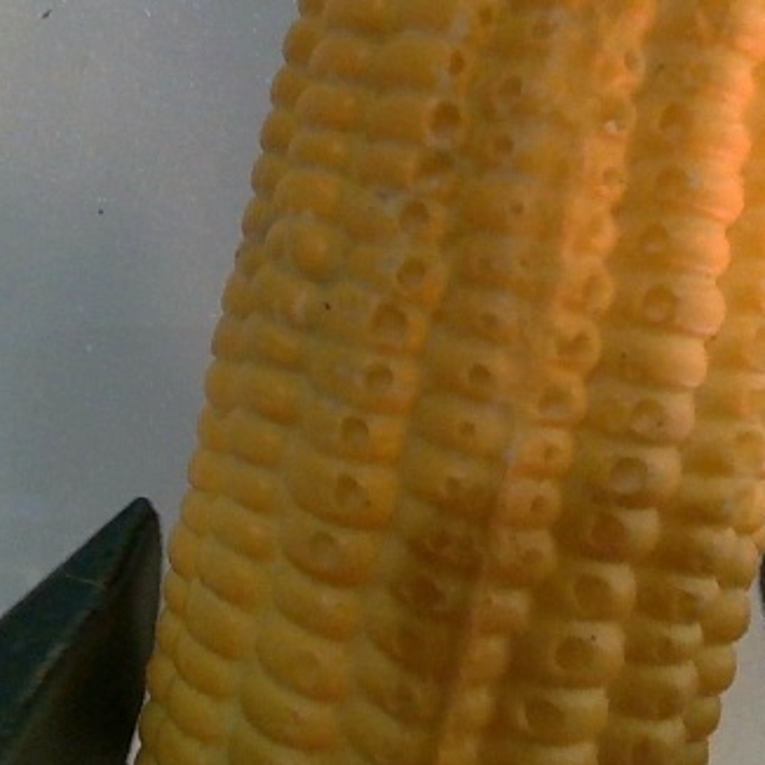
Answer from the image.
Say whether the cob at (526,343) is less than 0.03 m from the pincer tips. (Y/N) N
